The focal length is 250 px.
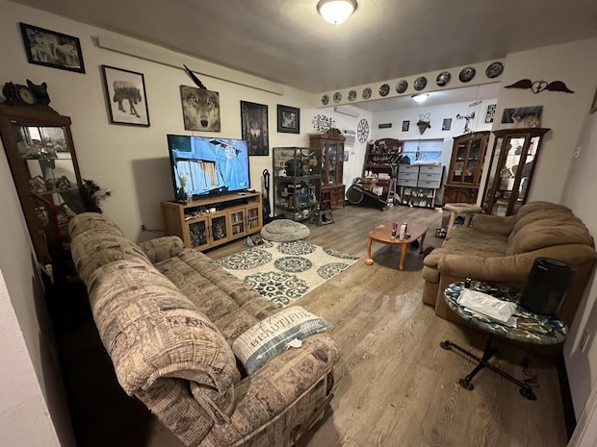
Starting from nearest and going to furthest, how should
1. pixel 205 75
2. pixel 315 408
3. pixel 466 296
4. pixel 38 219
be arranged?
pixel 315 408 < pixel 466 296 < pixel 38 219 < pixel 205 75

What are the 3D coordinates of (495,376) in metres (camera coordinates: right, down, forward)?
(1.24, 0.96, 1.55)

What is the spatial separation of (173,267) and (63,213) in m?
1.44

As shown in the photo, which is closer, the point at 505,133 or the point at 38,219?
the point at 38,219

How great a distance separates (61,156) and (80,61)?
1015 mm

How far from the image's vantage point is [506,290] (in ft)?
5.57

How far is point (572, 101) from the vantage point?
281cm

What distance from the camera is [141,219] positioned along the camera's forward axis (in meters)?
3.18

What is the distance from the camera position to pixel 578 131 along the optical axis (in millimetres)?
2816

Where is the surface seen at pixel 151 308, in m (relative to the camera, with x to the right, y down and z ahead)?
(-0.45, 0.26, 0.74)

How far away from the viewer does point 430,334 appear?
1.91 metres

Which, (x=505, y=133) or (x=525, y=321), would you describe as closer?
(x=525, y=321)

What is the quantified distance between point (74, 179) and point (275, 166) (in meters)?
3.02

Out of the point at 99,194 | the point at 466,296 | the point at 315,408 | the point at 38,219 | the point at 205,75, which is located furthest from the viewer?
the point at 205,75

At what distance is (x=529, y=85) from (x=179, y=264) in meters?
4.36

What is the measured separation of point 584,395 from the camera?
1.22m

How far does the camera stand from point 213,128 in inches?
144

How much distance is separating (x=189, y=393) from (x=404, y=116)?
7582mm

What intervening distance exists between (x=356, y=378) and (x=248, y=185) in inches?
124

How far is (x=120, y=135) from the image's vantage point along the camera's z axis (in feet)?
9.35

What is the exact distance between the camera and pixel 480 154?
5358 millimetres

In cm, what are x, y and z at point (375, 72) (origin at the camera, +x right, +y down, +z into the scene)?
(116, -229, 375)

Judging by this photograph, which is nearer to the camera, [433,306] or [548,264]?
[548,264]
